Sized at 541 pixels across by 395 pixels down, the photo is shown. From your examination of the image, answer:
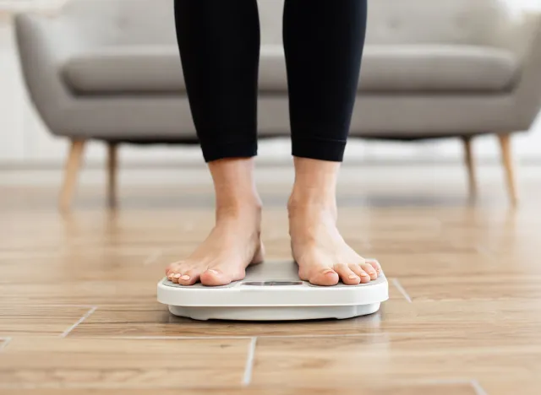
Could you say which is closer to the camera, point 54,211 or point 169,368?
point 169,368

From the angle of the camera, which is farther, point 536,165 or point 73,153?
point 536,165

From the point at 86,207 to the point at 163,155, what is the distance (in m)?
1.62

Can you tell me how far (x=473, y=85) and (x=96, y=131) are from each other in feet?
3.87

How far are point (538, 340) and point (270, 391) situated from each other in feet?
0.93

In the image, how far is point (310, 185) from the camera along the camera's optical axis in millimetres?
824

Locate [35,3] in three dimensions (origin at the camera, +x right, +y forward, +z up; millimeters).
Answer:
(-1364, 3779, 1128)

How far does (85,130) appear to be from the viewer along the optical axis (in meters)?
2.03

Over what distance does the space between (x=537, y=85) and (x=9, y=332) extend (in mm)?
1806

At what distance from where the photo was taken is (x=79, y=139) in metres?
2.06

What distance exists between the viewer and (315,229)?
0.81m

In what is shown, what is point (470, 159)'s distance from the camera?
2385mm

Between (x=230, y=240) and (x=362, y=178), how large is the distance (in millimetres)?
2864

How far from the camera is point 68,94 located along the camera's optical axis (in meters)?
2.05

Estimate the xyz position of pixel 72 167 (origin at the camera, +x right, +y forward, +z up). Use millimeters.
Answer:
(-624, 2047, 94)

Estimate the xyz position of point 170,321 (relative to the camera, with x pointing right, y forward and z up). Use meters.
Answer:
(-0.11, 0.71, -0.14)

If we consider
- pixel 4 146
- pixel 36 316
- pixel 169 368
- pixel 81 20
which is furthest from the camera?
pixel 4 146

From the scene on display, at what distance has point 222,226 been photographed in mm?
830

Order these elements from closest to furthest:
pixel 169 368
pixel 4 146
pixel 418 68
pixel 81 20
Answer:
pixel 169 368 → pixel 418 68 → pixel 81 20 → pixel 4 146

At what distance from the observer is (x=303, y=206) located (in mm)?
831

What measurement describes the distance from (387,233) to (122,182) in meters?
2.27

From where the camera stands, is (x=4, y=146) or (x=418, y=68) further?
(x=4, y=146)

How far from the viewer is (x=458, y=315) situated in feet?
2.37
